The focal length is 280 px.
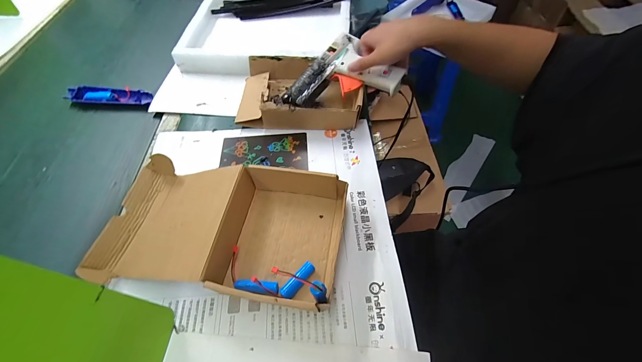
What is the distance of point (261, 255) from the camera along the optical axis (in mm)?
373

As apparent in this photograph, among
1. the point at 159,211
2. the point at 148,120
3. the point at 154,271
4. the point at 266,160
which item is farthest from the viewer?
the point at 148,120

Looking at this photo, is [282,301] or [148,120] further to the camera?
[148,120]

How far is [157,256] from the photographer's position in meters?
0.350

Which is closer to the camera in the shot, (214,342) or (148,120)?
(214,342)

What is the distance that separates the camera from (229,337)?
32.2 centimetres

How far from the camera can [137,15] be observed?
0.747 m

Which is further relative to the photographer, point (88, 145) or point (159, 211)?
point (88, 145)

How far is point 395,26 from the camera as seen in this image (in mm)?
408

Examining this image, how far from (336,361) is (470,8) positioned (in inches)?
46.60

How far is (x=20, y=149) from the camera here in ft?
1.595

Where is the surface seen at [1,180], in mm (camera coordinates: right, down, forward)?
(-517, 0, 456)

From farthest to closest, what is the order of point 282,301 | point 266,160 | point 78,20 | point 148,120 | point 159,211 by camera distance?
point 78,20 > point 148,120 > point 266,160 > point 159,211 > point 282,301

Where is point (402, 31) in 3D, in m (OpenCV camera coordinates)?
(0.114, -0.209, 0.395)

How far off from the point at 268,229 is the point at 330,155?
15.9 centimetres

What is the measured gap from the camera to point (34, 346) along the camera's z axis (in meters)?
0.511

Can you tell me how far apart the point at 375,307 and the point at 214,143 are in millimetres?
364

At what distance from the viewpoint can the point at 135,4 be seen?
76.3 cm

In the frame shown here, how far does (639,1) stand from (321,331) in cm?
163.5

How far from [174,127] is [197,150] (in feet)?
0.235

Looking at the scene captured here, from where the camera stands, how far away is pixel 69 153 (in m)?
0.479

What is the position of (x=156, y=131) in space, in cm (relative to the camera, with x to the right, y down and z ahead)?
(-29.2, -8.7, 50.0)

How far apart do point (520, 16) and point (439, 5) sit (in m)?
0.720
